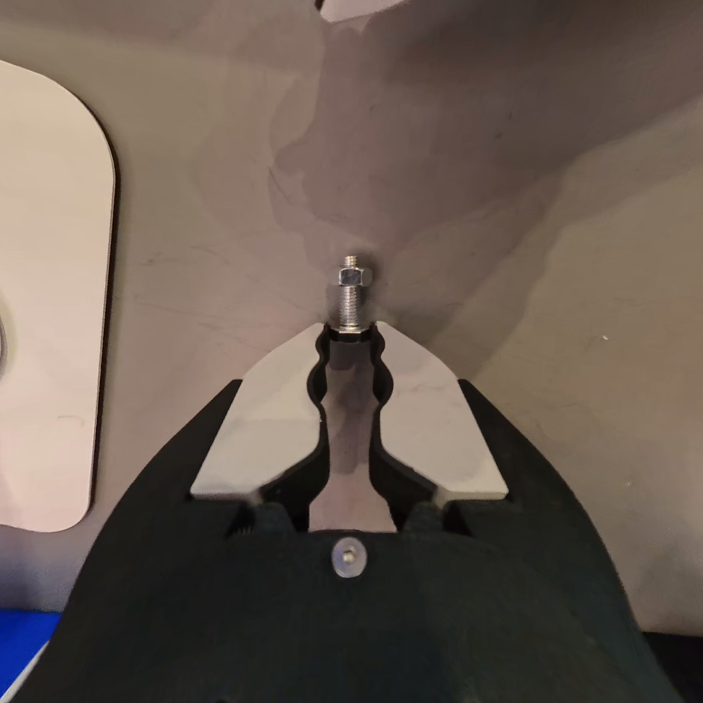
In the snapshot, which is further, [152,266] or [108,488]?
[108,488]

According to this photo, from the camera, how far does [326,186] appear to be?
0.127 metres

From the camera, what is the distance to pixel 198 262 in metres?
0.135

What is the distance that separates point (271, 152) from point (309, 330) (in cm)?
7.7

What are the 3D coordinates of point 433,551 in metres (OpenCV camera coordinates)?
(0.014, 0.034, 0.050)

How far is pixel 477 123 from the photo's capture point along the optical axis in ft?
0.398

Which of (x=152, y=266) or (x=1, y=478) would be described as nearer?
(x=152, y=266)

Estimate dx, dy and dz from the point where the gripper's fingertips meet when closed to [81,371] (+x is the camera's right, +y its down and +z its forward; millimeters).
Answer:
(-132, 20, 2)

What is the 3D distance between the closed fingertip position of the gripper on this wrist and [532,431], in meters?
0.115

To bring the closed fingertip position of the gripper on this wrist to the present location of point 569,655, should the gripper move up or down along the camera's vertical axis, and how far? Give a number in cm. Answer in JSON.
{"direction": "down", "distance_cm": 5.1}

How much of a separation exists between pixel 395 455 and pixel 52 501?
0.211 m

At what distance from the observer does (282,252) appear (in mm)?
135

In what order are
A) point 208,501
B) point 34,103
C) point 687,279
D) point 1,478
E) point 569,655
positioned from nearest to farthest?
point 569,655
point 208,501
point 34,103
point 687,279
point 1,478

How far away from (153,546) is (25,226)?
155 mm

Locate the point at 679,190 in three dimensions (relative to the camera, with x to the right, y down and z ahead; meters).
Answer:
(0.143, -0.070, 0.129)

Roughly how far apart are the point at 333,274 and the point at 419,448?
0.092 meters

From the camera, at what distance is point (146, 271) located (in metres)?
0.136

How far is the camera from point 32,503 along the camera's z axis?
166 mm

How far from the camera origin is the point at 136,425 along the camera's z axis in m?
0.158

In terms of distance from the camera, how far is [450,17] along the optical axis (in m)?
0.111

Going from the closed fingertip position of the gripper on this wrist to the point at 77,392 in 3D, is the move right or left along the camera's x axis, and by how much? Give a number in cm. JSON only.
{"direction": "left", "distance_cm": 13.7}

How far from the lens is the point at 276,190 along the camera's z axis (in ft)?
0.418

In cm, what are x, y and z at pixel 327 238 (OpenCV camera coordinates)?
(-1.1, -5.1, 13.3)

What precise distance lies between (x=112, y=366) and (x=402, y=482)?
156 millimetres

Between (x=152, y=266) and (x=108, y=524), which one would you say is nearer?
(x=108, y=524)

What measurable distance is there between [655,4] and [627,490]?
226 mm

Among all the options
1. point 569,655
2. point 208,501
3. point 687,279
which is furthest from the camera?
point 687,279
